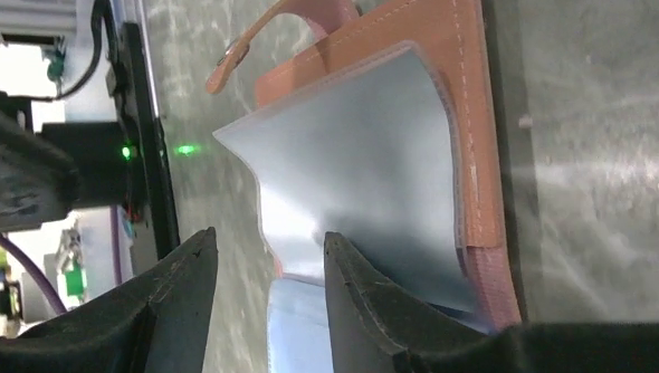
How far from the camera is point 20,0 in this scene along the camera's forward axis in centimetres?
55.8

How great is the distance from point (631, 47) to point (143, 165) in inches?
11.49

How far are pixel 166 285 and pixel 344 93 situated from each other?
0.063 m

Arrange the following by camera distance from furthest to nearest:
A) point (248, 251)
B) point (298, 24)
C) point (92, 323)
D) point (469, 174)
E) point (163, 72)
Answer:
point (163, 72) > point (248, 251) > point (298, 24) > point (469, 174) > point (92, 323)

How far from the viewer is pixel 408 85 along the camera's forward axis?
0.107m

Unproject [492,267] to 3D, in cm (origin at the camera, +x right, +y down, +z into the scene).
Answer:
(3.3, 1.6, 10.2)

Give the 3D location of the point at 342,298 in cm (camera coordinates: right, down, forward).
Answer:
(0.2, 2.3, 9.9)

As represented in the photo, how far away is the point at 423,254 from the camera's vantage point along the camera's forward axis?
11.4cm

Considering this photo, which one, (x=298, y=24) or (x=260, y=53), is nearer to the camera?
(x=298, y=24)

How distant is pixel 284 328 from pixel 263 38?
0.110m

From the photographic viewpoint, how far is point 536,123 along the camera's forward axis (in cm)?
9.8

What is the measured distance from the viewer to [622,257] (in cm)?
8.7

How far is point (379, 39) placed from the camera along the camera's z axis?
0.121 m

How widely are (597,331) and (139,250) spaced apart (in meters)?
0.359

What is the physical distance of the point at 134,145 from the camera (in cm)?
32.0

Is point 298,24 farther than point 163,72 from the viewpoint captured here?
No

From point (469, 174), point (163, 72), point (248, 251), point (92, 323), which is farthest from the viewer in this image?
point (163, 72)

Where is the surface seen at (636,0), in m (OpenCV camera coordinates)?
(0.050, -0.030, 0.082)

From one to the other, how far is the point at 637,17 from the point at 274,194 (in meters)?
0.113

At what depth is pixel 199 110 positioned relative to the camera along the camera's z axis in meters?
0.252

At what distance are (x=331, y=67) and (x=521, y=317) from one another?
0.081m

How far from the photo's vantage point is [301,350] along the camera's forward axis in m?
0.164

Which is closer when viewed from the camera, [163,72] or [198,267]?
[198,267]
